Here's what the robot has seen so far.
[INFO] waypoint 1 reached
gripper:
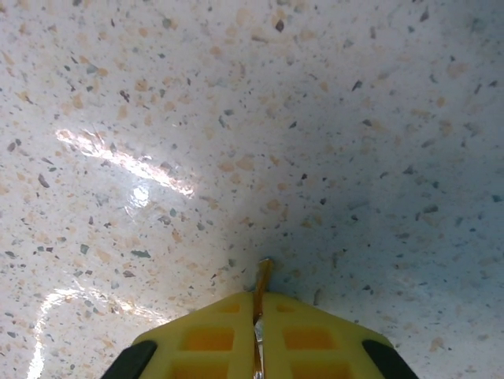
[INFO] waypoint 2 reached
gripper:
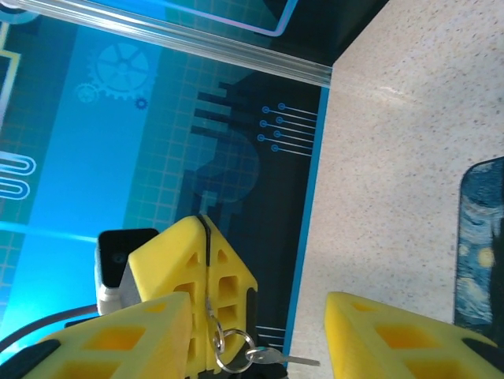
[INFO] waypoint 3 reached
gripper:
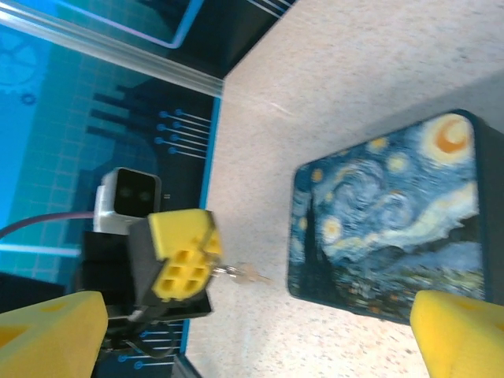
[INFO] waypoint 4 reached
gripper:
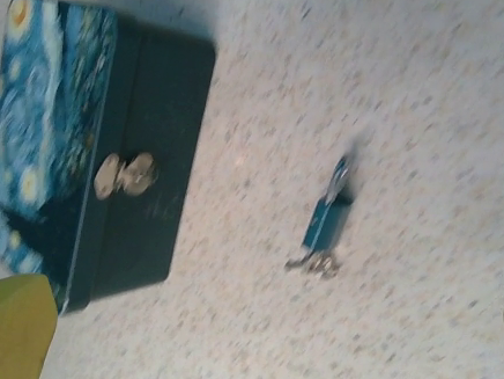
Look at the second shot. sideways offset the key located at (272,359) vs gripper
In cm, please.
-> Right 0.9 cm.
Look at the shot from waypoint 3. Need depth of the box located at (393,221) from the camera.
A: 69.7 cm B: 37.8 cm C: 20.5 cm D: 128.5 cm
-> C
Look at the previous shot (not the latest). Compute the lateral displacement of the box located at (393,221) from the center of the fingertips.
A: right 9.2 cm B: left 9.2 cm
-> A
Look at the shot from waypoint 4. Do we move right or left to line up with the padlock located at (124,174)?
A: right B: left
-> B
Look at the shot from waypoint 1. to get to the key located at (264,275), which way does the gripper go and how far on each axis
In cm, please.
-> Right 0.2 cm, up 1.0 cm, forward 0.3 cm.
